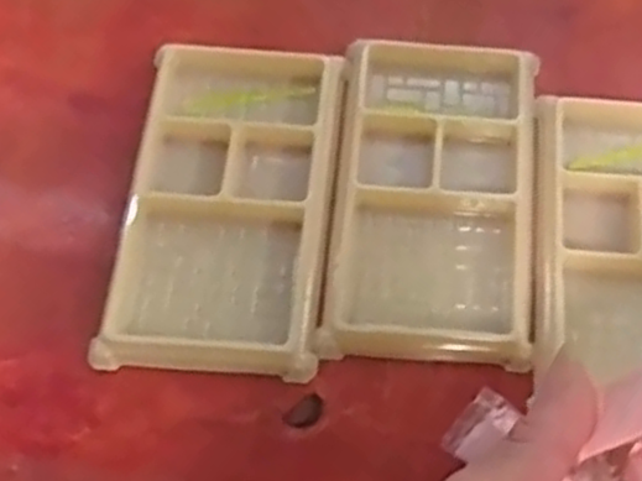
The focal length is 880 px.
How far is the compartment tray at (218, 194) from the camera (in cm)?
34.3
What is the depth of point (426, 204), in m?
0.34
